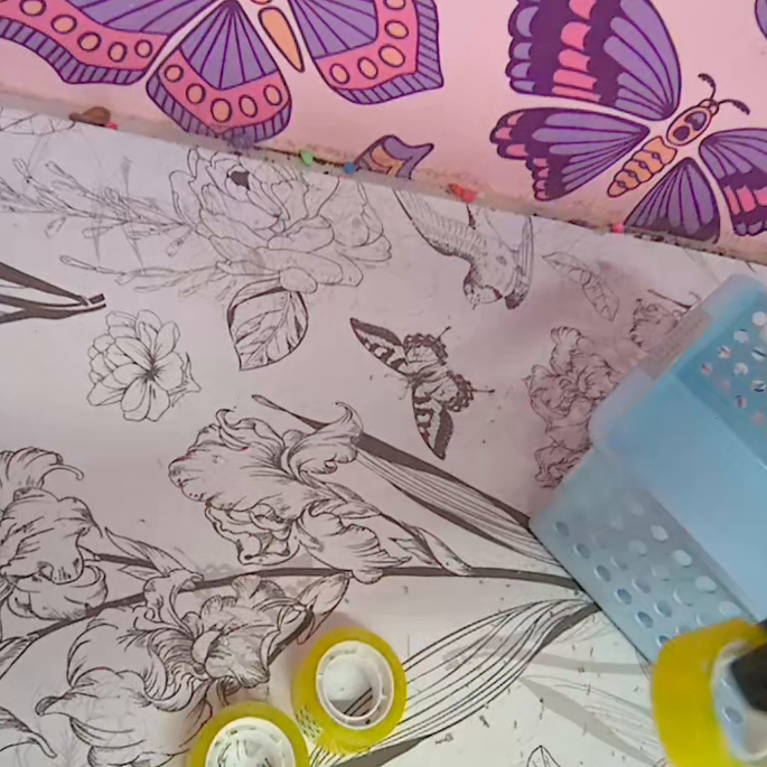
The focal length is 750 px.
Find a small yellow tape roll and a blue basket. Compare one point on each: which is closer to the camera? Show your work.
Small yellow tape roll: at (366, 672), depth ≈ 34.2 cm
Blue basket: at (739, 490), depth ≈ 48.8 cm
Comparison: 34.2 < 48.8
Closer: small yellow tape roll
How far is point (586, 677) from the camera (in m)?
0.383
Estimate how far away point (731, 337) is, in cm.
44.7
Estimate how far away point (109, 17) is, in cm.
44.6
